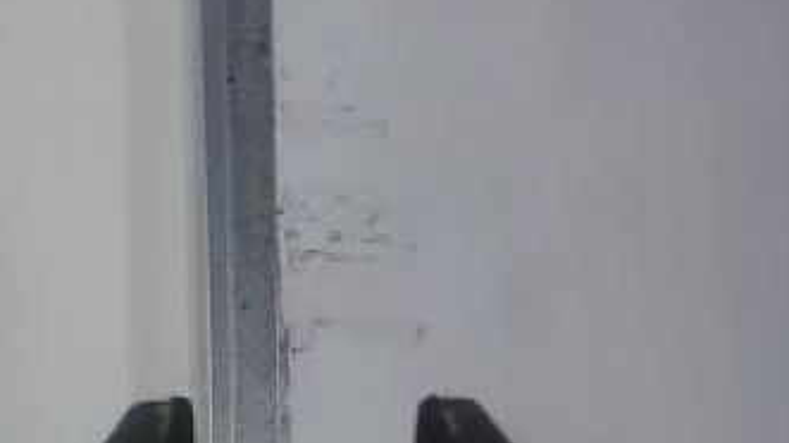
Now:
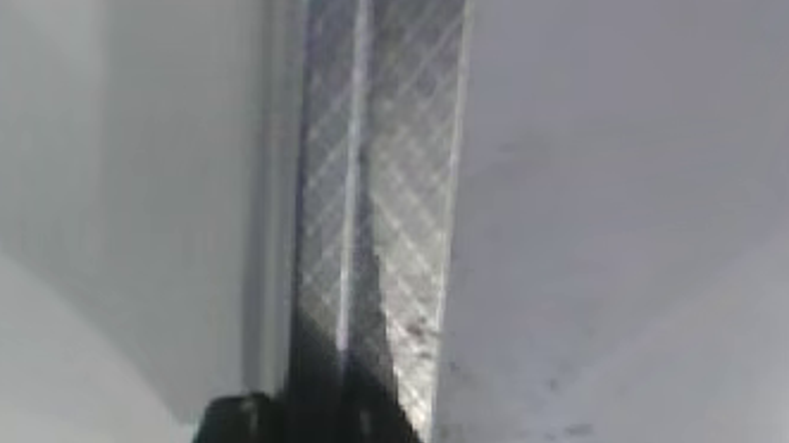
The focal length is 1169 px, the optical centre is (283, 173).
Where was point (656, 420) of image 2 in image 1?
[401, 144]
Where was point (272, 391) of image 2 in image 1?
on the gripper
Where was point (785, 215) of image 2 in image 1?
[446, 28]
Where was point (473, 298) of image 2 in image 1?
[292, 70]
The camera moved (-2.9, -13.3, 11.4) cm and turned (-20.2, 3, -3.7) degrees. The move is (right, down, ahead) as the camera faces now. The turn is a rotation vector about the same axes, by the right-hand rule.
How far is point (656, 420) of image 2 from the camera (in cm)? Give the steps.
In image 1: (401, 144)
Lens distortion: small
Without the rotation = (401, 144) rotated by (20.2, -3, 3.7) degrees = (361, -283)
Disparity in y = -283 - 420 = -703 px
Pixels from centre = -283 - 173 = -456 px
Depth = (focal length × move down - pixels from centre × move ahead) / disparity = (1169 × (-13.3) - (-456) × 11.4) / (-703) = (-15547.7 - (-5198.4)) / (-703) = -10349.3 / (-703) = 14.7 cm
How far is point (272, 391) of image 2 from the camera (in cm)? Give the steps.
In image 1: it moves with the camera, so can't triangulate
Depth by eye ≈ 13.3 cm
